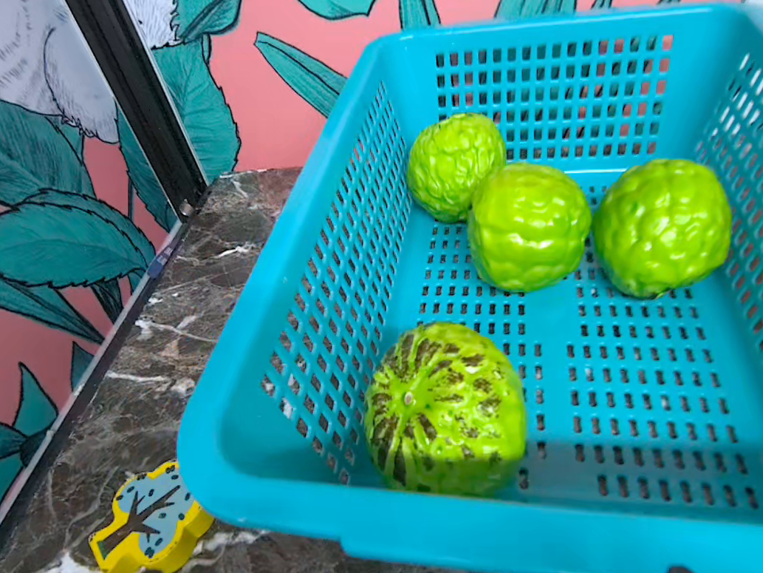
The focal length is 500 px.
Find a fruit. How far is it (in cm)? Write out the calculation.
Position in the image: (445, 409)
Edges: (366, 404), (525, 412)
Apparent size = sqrt((525 - 366)^2 + (412 - 404)^2) = 159 px
Real size ≈ 6.6 cm
Depth = focal length * real size / apparent size = 500 * 6.6 / 159 = 20.8 cm
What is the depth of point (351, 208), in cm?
27.3
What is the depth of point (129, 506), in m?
0.243
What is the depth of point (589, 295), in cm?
30.6
